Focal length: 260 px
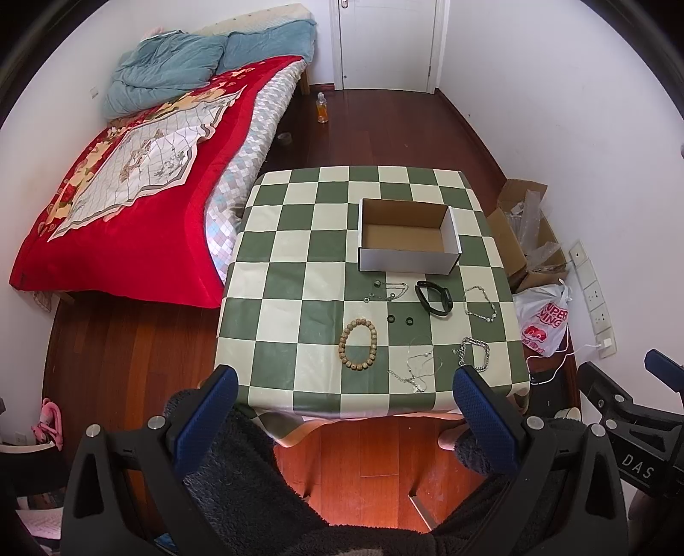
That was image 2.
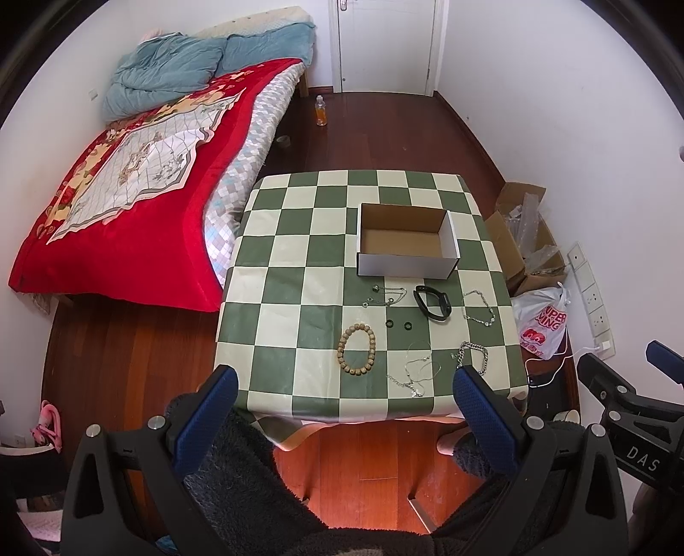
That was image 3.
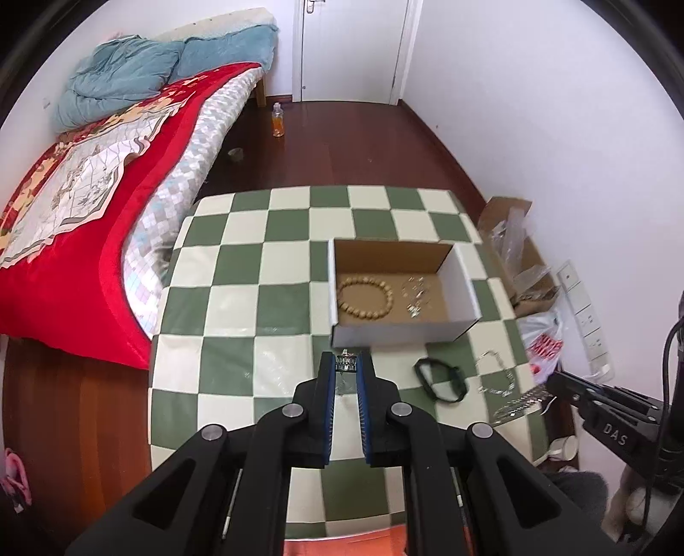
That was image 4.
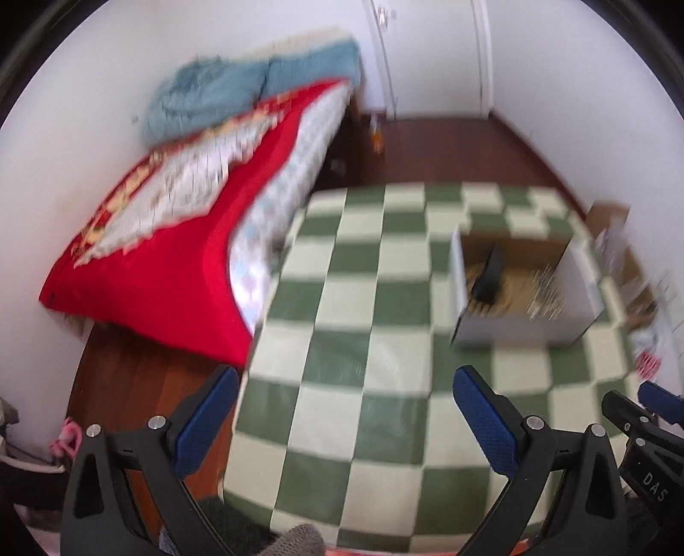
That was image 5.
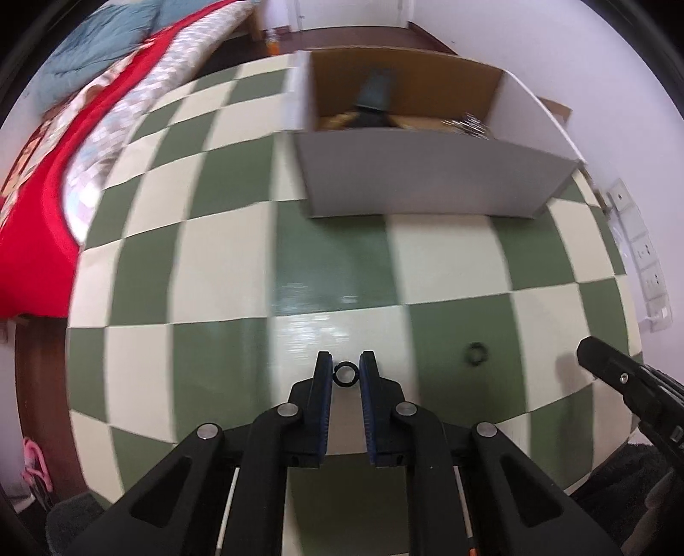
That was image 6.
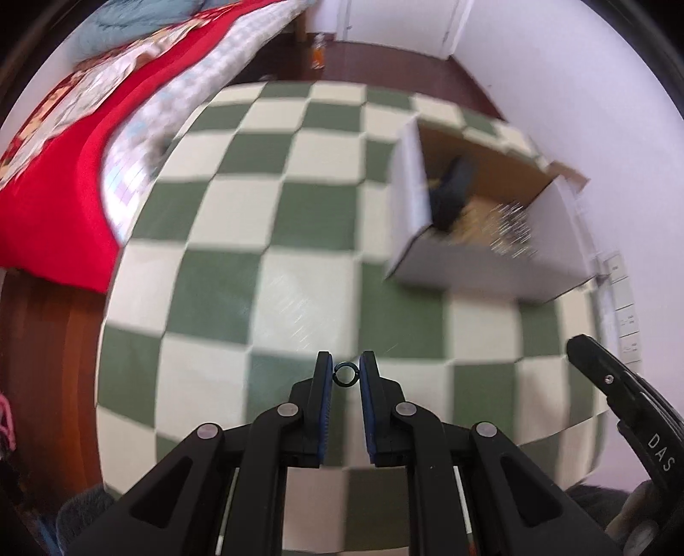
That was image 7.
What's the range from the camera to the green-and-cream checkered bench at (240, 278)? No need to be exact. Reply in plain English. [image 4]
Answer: I'd say 15 in.
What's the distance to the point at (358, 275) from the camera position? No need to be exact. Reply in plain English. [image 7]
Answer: It's 8 in away.
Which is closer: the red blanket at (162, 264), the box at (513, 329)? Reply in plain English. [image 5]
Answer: The box is the nearer one.
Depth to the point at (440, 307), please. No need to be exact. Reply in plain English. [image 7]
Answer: The depth is 8 in.
